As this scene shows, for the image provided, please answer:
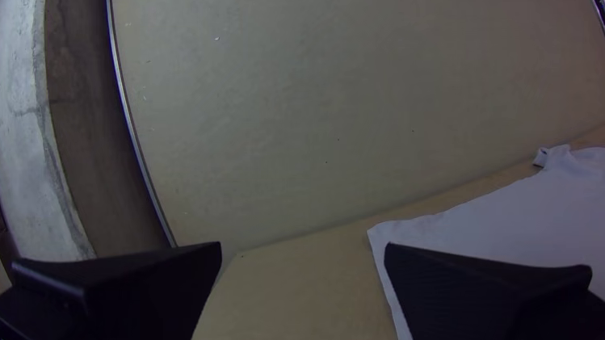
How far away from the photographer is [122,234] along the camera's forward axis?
514mm

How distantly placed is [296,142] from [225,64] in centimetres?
23.0

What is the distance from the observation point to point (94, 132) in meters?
0.497

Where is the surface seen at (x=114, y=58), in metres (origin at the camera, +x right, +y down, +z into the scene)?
(-0.483, -0.291, 0.556)

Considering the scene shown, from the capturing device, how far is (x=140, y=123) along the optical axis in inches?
23.39

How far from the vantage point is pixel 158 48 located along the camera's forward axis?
1.829 feet

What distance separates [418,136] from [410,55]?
0.571ft

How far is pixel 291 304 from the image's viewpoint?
33.7 centimetres

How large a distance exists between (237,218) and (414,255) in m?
0.570

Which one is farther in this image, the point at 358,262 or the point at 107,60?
the point at 107,60

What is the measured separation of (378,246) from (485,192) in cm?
25.1

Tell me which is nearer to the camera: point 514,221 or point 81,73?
point 514,221

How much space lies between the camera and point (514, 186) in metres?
0.380

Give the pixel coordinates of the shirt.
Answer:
(579, 214)

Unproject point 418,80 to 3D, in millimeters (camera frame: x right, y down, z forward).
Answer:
(241, -188, 526)

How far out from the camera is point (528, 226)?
0.885ft

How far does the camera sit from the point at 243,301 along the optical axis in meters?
0.378

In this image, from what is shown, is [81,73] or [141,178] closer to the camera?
[81,73]
